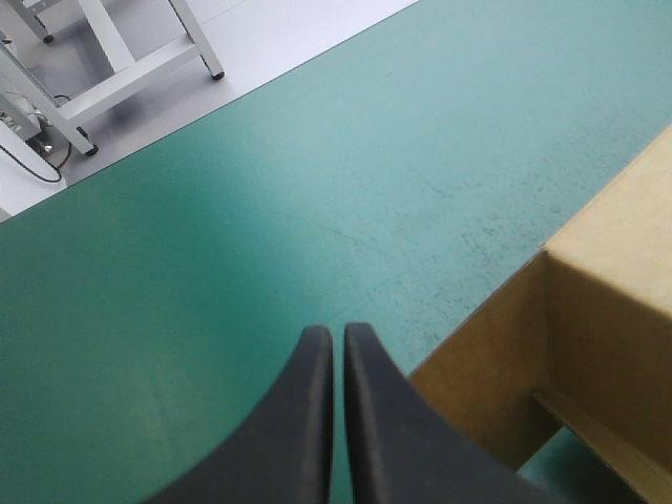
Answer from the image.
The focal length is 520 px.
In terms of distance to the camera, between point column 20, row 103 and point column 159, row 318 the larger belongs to point column 20, row 103.
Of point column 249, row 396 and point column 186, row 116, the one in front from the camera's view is point column 249, row 396.
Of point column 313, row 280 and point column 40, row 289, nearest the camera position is point column 313, row 280.
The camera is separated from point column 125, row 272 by 21.2 inches.
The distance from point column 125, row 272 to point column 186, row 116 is 57.3 inches.
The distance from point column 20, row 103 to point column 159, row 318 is 75.7 inches.
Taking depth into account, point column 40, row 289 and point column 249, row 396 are 11.1 inches apart.
